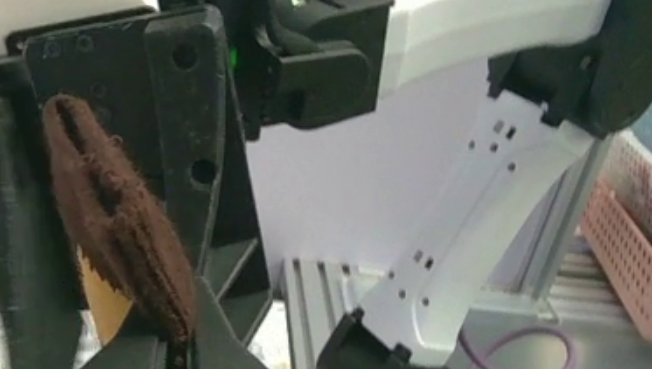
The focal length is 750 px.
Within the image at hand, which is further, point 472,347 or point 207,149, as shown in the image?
point 472,347

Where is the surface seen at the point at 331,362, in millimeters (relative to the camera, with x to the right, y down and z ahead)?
(1, 137, 585)

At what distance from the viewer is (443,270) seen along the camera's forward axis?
1.786 ft

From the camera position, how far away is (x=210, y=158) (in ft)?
0.695

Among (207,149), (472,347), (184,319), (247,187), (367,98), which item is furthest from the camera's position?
(472,347)

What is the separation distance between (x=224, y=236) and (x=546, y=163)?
1.090 feet

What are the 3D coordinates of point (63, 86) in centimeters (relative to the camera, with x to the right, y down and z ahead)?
(-7.9, -3.0, 21.7)

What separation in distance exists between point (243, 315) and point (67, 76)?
0.096m

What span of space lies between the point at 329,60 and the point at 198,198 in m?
0.135

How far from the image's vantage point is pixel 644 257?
36.70 inches

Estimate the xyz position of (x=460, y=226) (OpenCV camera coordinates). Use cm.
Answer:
(8.8, 2.9, 54.1)

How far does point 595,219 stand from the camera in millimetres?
1060

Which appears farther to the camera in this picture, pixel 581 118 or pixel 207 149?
pixel 581 118

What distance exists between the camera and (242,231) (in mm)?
244

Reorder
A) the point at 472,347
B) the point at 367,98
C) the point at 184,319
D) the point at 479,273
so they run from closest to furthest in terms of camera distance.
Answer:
1. the point at 184,319
2. the point at 367,98
3. the point at 479,273
4. the point at 472,347

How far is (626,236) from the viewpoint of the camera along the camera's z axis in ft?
3.206

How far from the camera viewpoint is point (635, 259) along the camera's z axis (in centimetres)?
94.8

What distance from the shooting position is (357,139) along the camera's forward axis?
863mm

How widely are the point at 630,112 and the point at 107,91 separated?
1.265 feet

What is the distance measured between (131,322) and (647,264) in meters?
0.904

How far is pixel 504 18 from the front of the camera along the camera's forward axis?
0.429 metres
